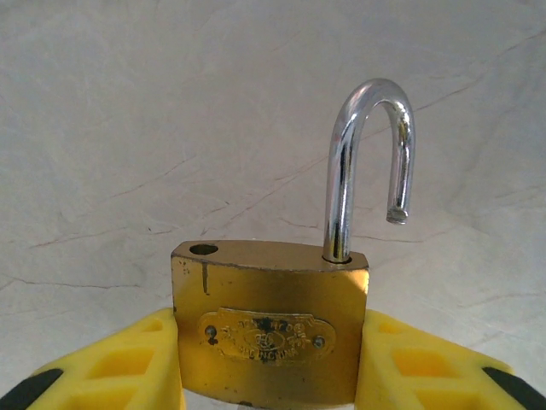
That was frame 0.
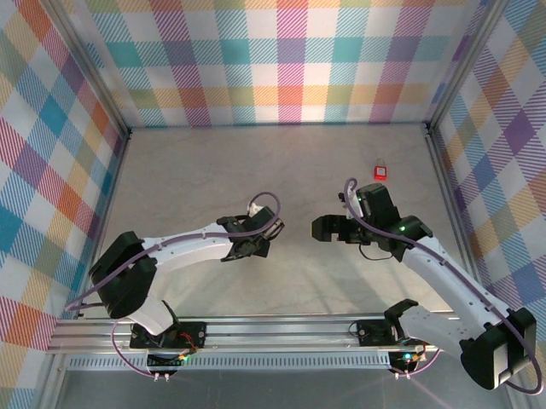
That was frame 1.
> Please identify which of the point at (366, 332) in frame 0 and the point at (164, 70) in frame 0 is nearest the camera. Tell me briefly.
The point at (366, 332) in frame 0, I think.
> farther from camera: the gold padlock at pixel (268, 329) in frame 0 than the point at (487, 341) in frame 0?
No
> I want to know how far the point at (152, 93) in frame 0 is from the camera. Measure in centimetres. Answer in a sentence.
Its depth is about 15.1 centimeters.
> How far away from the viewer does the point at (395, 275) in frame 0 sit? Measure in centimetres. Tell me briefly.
Looks like 14.3 centimeters.
